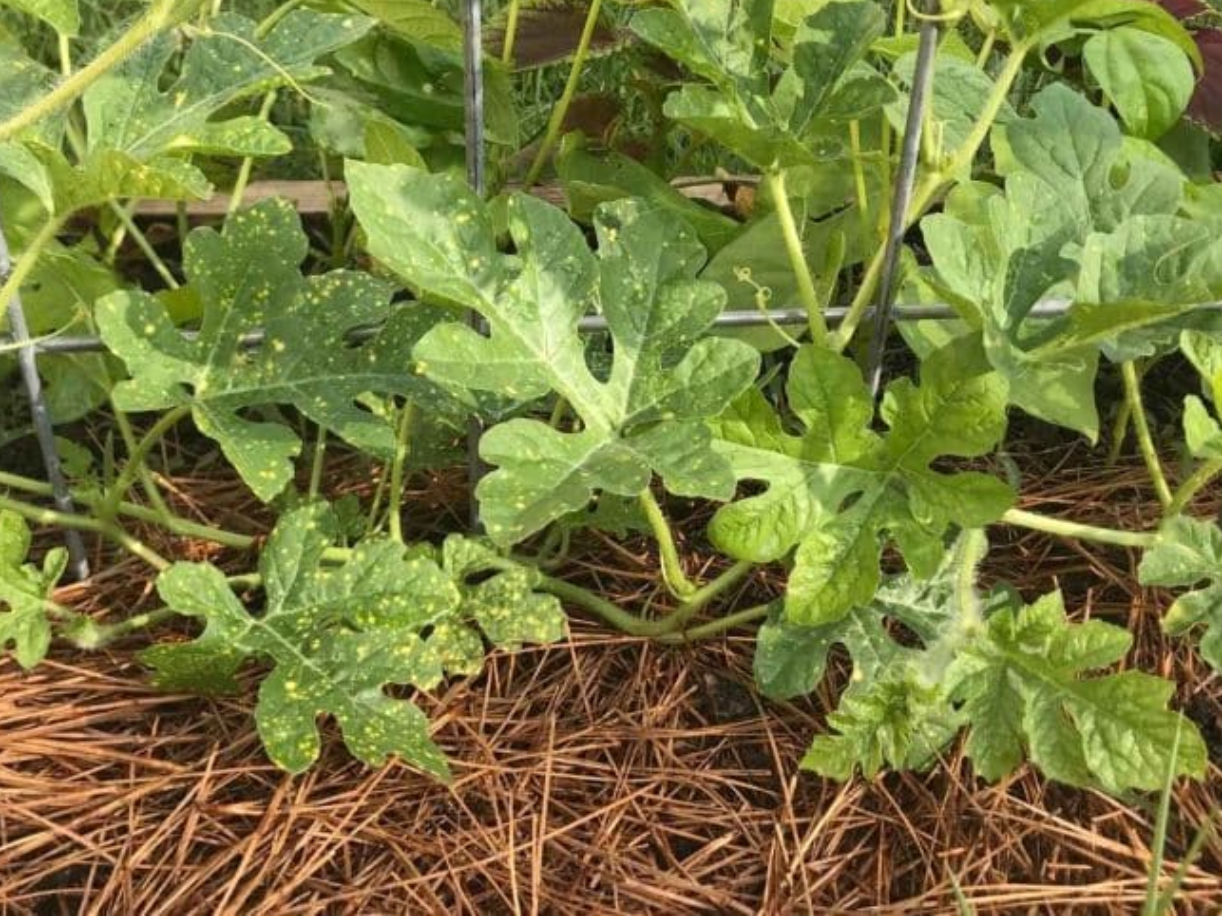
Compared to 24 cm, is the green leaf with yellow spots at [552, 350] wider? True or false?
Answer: False.
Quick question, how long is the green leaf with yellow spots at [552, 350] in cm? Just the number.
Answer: 17.9
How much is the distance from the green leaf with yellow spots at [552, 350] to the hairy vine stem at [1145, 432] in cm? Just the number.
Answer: 24.3
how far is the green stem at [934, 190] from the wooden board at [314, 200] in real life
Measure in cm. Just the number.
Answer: 38.2
